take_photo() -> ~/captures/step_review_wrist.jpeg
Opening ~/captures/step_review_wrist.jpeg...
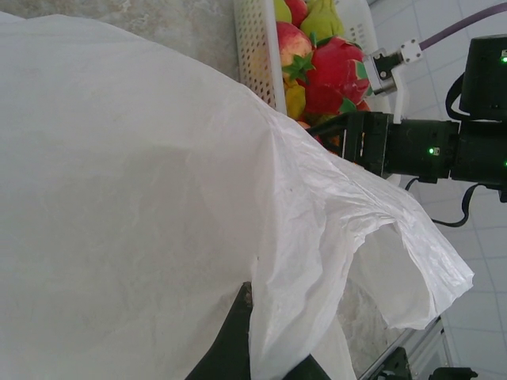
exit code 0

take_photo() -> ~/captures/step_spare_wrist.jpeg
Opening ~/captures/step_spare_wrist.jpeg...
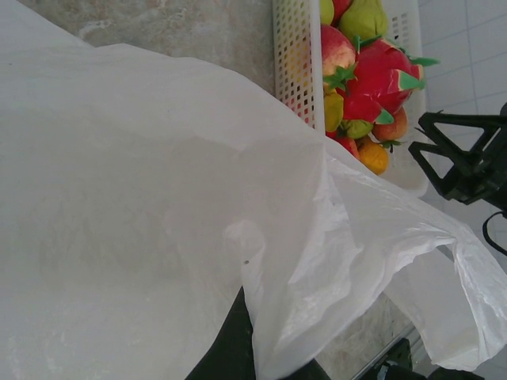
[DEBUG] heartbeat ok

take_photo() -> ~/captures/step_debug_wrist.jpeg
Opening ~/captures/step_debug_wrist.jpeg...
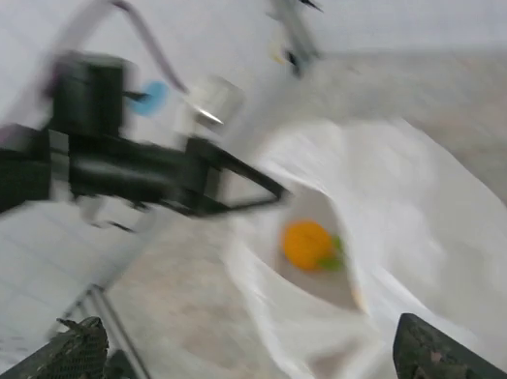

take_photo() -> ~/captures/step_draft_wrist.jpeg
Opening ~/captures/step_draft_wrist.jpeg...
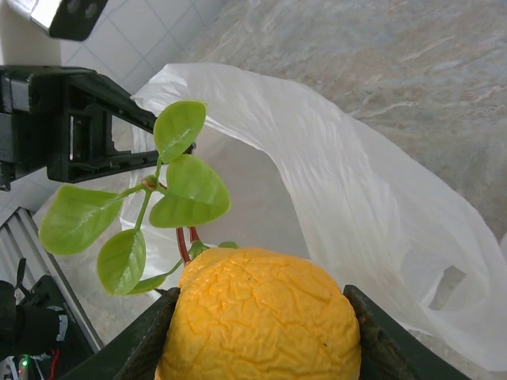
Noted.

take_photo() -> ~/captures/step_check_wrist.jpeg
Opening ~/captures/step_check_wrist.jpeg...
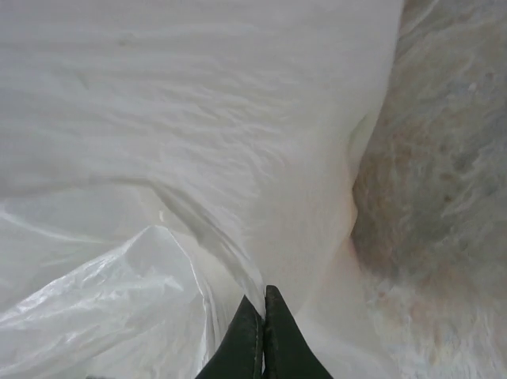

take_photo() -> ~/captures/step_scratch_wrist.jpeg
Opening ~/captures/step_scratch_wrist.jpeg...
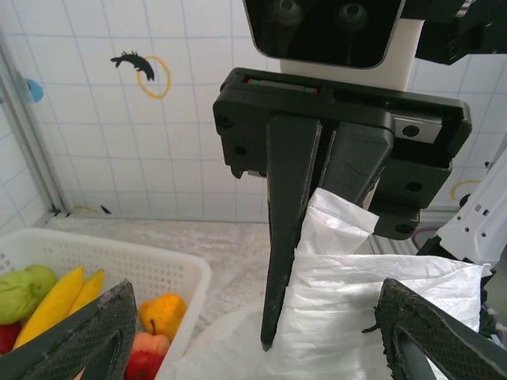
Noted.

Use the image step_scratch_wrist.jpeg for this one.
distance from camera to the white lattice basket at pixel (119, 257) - 48 cm.
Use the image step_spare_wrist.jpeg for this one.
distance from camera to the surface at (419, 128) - 47 cm.
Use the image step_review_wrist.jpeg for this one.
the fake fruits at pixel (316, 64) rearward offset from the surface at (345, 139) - 9 cm.
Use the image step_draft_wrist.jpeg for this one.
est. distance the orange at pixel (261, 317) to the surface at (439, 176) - 35 cm.
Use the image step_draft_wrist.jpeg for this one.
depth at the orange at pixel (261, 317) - 7 cm.
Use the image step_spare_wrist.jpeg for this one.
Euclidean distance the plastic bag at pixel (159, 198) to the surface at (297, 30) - 25 cm.
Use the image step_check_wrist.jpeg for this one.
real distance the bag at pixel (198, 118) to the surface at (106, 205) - 12 cm.
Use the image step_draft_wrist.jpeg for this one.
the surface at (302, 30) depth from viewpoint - 56 cm.
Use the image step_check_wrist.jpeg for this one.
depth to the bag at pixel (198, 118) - 30 cm.
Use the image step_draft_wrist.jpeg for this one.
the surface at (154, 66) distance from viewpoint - 71 cm.
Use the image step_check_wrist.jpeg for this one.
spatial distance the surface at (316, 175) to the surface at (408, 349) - 15 cm.
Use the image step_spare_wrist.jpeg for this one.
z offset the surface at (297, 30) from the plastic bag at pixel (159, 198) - 8 cm.
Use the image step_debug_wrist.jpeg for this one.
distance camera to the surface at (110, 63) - 31 cm.
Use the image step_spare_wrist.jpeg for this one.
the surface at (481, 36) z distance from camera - 62 cm.
